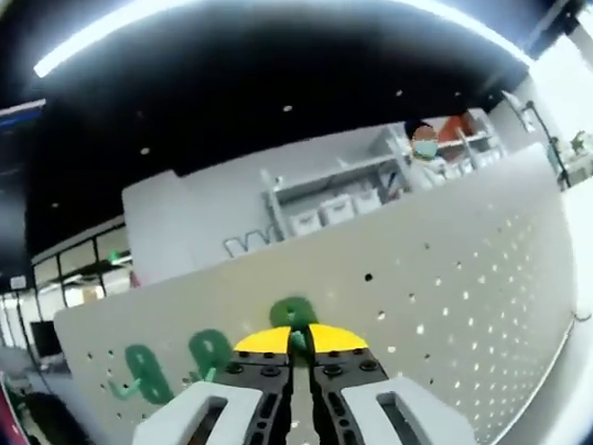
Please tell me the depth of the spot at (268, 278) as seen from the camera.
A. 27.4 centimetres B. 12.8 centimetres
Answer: B
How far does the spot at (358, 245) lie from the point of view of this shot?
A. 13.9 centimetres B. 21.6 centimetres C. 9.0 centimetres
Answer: A
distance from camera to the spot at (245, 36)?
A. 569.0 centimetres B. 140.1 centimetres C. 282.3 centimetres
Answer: B
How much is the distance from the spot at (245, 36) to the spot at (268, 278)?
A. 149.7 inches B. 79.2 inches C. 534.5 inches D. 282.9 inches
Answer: B
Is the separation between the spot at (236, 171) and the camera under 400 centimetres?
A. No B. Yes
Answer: B
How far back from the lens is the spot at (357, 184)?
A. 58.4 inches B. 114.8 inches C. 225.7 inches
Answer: B
